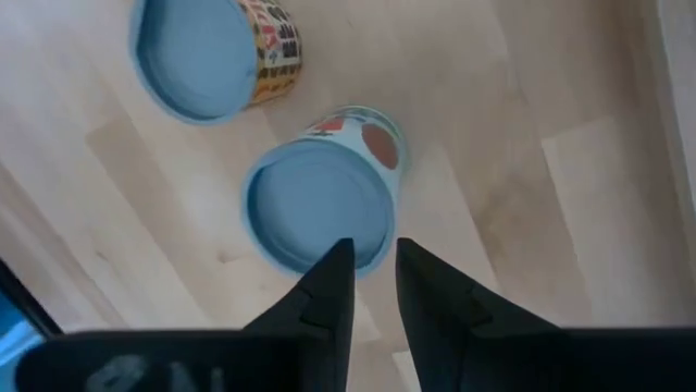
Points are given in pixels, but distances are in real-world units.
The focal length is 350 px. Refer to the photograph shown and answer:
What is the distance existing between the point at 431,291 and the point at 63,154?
318 millimetres

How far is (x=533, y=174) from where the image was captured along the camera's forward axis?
0.193 meters

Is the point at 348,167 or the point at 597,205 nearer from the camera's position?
the point at 348,167

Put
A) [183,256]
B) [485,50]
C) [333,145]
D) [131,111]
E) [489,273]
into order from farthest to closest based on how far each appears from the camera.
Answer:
[183,256] → [131,111] → [489,273] → [485,50] → [333,145]

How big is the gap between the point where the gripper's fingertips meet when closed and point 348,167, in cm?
4.1

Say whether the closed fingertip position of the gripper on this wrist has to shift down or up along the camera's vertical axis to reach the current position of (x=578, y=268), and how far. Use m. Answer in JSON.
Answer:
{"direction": "down", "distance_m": 0.026}

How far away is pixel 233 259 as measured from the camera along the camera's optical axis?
0.273 meters

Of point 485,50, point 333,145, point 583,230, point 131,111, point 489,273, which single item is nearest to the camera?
point 333,145

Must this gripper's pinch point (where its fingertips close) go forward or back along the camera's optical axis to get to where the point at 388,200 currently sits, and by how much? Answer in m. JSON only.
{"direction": "forward", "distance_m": 0.029}

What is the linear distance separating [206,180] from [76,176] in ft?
0.404

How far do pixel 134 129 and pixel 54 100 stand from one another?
2.74 inches

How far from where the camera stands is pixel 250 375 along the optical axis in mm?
34

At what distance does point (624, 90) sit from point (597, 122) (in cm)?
1.7

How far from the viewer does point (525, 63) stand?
0.174 meters

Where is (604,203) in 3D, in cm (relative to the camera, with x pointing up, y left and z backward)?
(-0.5, -13.9, -18.9)

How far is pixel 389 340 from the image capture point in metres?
0.264

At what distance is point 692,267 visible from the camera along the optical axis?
0.623 feet

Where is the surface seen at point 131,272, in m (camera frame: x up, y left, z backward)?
(-0.070, 0.192, -0.309)

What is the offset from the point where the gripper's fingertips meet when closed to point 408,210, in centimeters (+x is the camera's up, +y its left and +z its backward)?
(0.8, -2.7, -11.1)

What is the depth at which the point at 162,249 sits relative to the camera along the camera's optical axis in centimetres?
28.9

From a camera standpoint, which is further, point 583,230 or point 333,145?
point 583,230

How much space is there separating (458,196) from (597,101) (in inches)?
3.28

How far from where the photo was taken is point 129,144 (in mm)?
256

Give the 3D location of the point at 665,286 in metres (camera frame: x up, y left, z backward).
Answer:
(-0.053, -0.180, -0.198)

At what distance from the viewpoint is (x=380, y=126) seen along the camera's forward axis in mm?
180
